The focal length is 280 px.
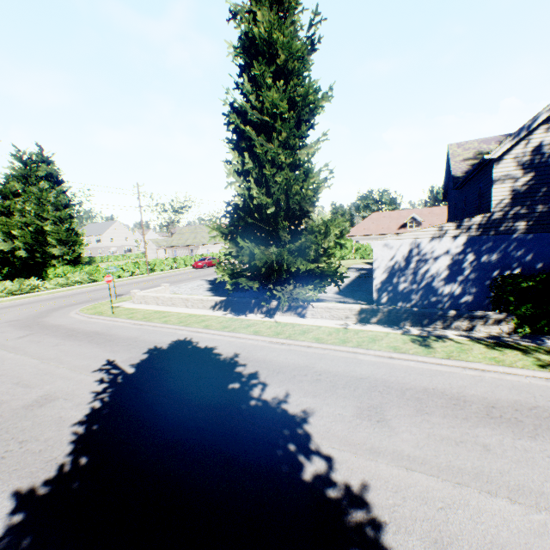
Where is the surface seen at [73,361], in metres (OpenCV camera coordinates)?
(-7.26, 3.11, 9.91)

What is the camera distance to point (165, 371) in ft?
28.5

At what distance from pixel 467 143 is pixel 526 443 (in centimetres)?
2666

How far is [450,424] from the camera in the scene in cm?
561

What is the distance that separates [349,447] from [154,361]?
7056 mm

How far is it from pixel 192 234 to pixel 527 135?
199 ft

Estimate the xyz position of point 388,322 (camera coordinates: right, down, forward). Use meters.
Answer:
(4.72, 1.99, 11.48)

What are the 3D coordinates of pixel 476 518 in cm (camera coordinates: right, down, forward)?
(276, 334, 377)

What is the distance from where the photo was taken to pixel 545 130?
11.1 metres

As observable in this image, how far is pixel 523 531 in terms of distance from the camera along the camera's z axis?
358 cm

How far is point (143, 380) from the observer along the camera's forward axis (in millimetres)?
8203

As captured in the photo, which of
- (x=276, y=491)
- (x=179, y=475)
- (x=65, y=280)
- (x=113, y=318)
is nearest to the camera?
(x=276, y=491)

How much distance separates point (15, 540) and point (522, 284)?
1377cm

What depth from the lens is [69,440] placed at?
5809 millimetres

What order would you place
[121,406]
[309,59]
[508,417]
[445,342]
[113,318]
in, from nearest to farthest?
1. [508,417]
2. [121,406]
3. [445,342]
4. [309,59]
5. [113,318]

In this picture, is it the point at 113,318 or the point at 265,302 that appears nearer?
the point at 265,302

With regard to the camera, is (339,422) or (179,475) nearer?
(179,475)

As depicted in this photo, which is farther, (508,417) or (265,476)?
(508,417)

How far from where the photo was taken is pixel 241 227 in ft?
47.6

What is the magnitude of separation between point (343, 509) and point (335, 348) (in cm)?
570

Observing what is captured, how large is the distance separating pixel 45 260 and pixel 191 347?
42578mm

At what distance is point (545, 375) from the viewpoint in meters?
7.07

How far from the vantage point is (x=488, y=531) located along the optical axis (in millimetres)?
3604
